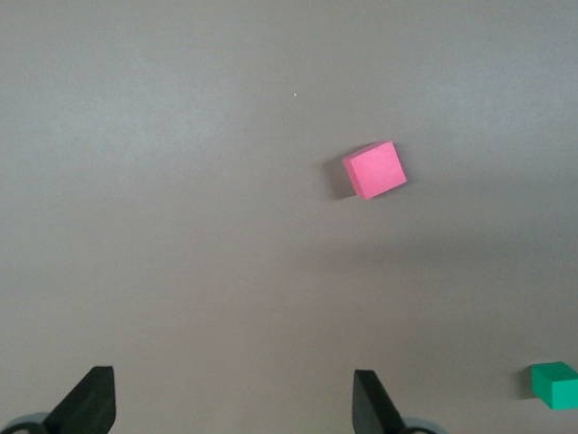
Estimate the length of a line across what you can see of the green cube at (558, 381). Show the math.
True span ≈ 7.2 cm
Opposite edges: (557, 362), (560, 409)
Span in the image = sqrt((560 - 557)^2 + (409 - 362)^2) = 47 px
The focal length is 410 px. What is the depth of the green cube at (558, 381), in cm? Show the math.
Depth = focal length * true span / span in the image = 410 * 7.2 / 47 = 62.8 cm
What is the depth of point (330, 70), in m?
0.569
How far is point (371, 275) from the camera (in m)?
0.632
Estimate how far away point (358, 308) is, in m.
0.645
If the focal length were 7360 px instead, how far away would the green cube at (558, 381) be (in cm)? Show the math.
Depth = focal length * true span / span in the image = 7360 * 7.2 / 47 = 1127.5 cm
